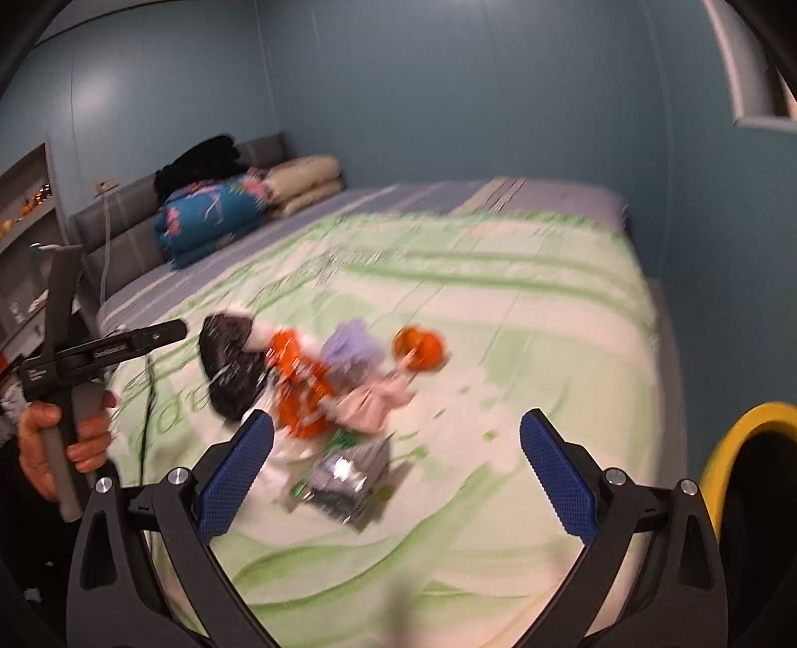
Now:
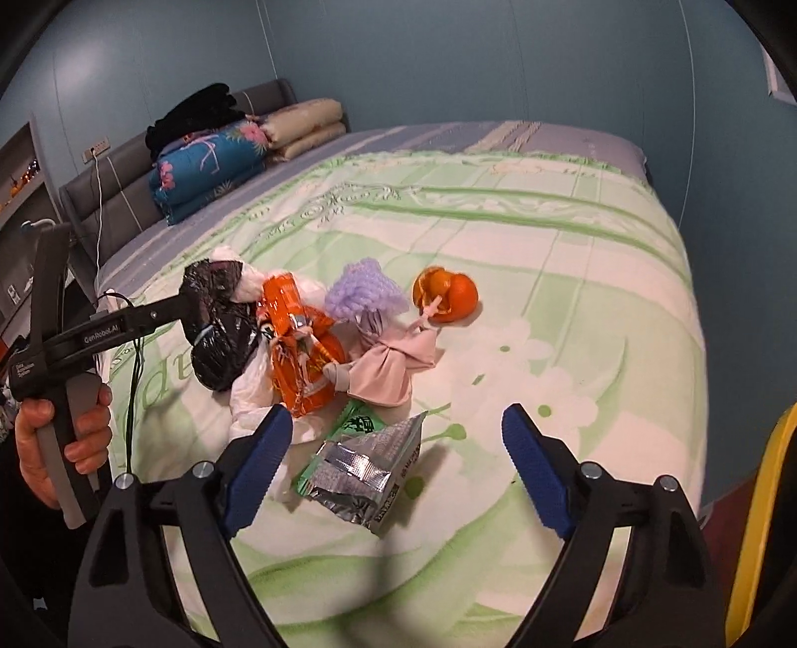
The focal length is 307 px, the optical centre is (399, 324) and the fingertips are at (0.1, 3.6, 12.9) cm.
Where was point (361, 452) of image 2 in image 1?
[344, 459]
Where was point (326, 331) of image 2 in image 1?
[321, 376]
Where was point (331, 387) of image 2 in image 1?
[323, 417]
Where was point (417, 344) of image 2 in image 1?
[392, 387]
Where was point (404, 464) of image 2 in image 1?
[377, 473]
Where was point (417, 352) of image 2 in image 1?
[392, 393]
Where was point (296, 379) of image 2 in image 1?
[297, 412]
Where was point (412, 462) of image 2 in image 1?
[384, 472]
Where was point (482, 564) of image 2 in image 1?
[437, 549]
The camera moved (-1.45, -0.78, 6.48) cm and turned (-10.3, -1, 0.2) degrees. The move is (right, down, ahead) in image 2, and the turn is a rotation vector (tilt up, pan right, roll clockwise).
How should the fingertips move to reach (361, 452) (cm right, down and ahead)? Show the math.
Match in image 1: (344, 459)
Lens distortion: too large to triangulate
Depth ≈ 15.0 cm
Right of the camera ≈ -2.0 cm
Down from the camera ≈ 6.8 cm
From the fingertips = (right, down, depth) − fingertips = (-2.0, 6.8, 15.0) − (0.1, 3.6, 12.9) = (-2.1, 3.2, 2.1) cm
Would closing now pinch that exact spot? no
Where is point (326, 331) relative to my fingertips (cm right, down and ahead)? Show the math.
Match in image 1: (321, 376)
Lens distortion: too large to triangulate
Depth ≈ 24.8 cm
Right of the camera = (x − centre x) × depth ÷ focal length = (326 − 399) × 24.8 ÷ 307 = -5.9 cm
Down from the camera = (y − centre y) × depth ÷ focal length = (331 − 324) × 24.8 ÷ 307 = 0.6 cm
From the fingertips = (right, down, depth) − fingertips = (-5.9, 0.6, 24.8) − (0.1, 3.6, 12.9) = (-6.0, -3.0, 11.9) cm
Would closing now pinch that exact spot? no
